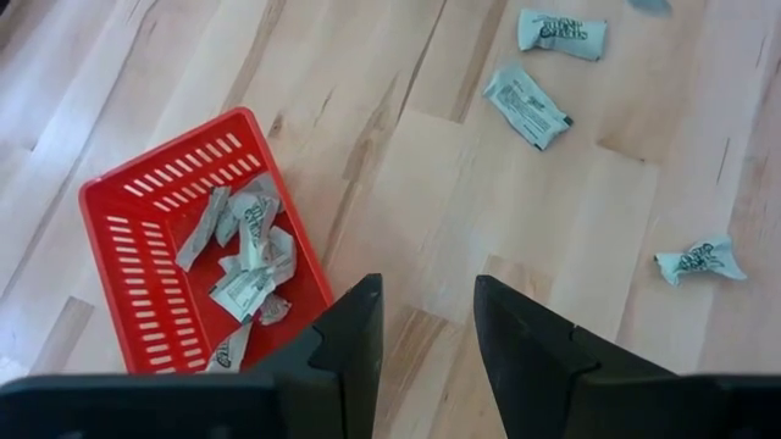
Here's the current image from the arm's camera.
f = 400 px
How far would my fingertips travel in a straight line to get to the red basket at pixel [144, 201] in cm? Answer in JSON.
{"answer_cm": 22.7}

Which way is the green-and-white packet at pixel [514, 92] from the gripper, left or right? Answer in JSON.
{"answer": "right"}

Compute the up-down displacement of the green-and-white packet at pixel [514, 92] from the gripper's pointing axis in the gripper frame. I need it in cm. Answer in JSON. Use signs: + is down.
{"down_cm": -4.8}

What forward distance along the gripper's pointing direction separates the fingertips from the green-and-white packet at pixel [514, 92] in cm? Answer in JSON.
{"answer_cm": 18.9}

